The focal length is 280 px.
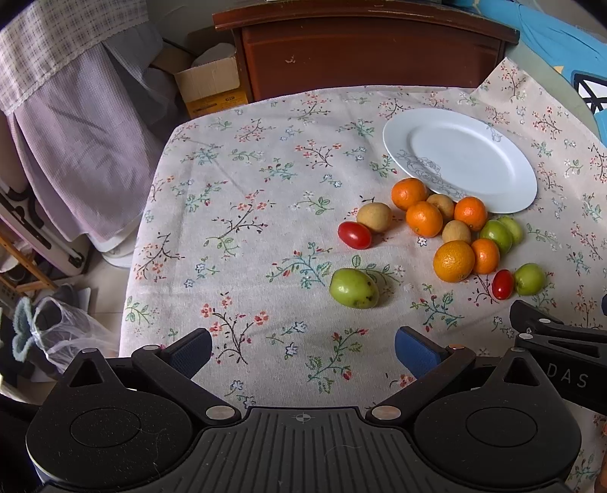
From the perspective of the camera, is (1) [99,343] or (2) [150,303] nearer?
(2) [150,303]

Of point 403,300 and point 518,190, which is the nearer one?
point 403,300

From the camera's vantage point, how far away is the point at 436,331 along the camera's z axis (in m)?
0.190

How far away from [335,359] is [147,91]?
543 mm

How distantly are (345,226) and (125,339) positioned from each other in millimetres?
212

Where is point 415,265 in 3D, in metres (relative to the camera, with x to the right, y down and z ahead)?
(0.092, 0.003, 0.224)

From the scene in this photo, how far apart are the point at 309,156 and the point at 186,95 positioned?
0.349 metres

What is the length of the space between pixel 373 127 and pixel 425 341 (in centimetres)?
31.3

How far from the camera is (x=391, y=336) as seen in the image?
192 millimetres

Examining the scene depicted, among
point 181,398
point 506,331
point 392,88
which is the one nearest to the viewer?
point 181,398

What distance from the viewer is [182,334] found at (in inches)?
8.02

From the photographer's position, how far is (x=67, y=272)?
615 millimetres

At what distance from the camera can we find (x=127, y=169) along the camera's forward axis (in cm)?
47.0

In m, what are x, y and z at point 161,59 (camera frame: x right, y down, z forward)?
(-0.298, -0.421, 0.421)

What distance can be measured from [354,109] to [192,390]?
400 millimetres

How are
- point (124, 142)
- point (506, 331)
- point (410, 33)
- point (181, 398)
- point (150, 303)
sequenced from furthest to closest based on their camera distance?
point (124, 142), point (410, 33), point (150, 303), point (506, 331), point (181, 398)

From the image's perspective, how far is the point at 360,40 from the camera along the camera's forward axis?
31.6 centimetres

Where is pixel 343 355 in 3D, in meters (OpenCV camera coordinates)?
(0.027, 0.065, 0.188)

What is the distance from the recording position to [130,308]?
21.6 cm

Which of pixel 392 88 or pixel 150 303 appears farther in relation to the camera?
pixel 392 88

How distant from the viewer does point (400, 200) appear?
0.242m

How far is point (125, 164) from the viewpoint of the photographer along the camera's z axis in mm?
459

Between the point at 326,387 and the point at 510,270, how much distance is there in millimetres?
192
